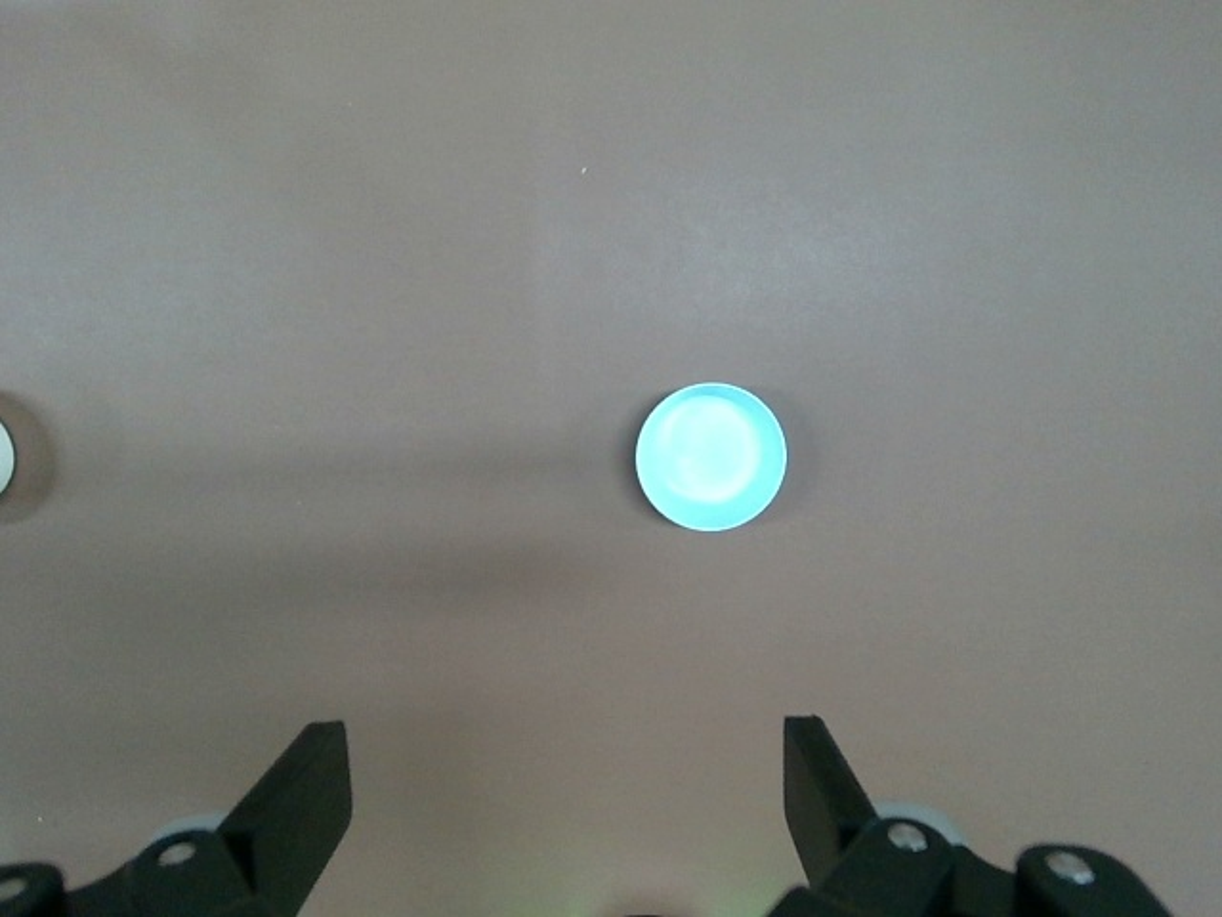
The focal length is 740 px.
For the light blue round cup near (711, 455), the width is 12cm.
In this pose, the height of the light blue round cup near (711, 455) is 3cm.
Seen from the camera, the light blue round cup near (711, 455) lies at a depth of 63cm.
